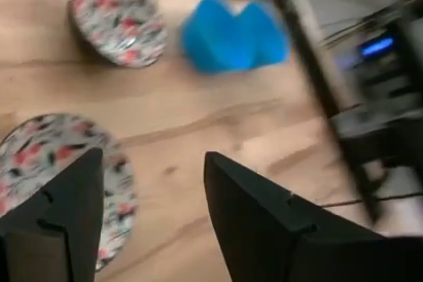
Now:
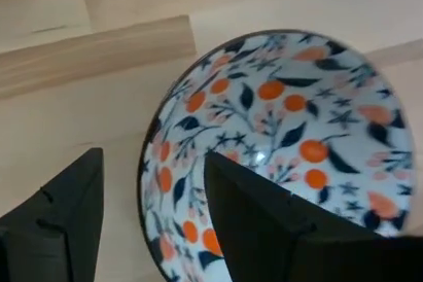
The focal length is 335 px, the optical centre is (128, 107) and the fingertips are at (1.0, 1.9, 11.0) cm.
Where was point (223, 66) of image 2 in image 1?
[34, 132]
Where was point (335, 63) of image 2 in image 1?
[90, 132]
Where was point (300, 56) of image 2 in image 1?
[74, 128]
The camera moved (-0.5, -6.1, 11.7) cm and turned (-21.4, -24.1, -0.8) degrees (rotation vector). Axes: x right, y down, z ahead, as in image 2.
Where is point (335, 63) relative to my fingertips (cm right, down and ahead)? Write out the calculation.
Match in image 1: (90, 132)
Lens distortion: small
With the camera's turn undone = (90, 132) rotated by (21.4, 24.1, 0.8) degrees = (238, 0)
Shift in x = 238 - 335 = -97 px
Pixels from centre = 238 - 128 = 110 px
Depth = (focal length × move right - pixels from centre × move ahead) / shift = (335 × (-0.5) - 110 × 11.7) / (-97) = (-167.5 - 1287) / (-97) = -1454.5 / (-97) = 15.0 cm
Right of the camera = (x - centre x) × depth / focal length = (335 - 128) × 15.0 / 335 = 9.3 cm
Down from the camera = (y - centre y) × depth / focal length = (63 - 107) × 15.0 / 335 = -2.0 cm
Offset = (right, down, depth) - fingertips = (9.3, -2.0, 15.0) - (1.0, 1.9, 11.0) = (8.3, -3.9, 4.0) cm
Between the fingers? no
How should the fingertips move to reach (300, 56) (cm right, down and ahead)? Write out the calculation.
Match in image 1: (74, 128)
Lens distortion: small
With the camera's turn undone = (74, 128) rotated by (21.4, 24.1, 0.8) degrees = (221, -3)
Shift in x = 221 - 300 = -79 px
Pixels from centre = 221 - 128 = 93 px
Depth = (focal length × move right - pixels from centre × move ahead) / shift = (335 × (-0.5) - 93 × 11.7) / (-79) = (-167.5 - 1088.1) / (-79) = -1255.6 / (-79) = 15.9 cm
Right of the camera = (x - centre x) × depth / focal length = (300 - 128) × 15.9 / 335 = 8.2 cm
Down from the camera = (y - centre y) × depth / focal length = (56 - 107) × 15.9 / 335 = -2.4 cm
Offset = (right, down, depth) - fingertips = (8.2, -2.4, 15.9) - (1.0, 1.9, 11.0) = (7.2, -4.3, 4.9) cm
Between the fingers? no
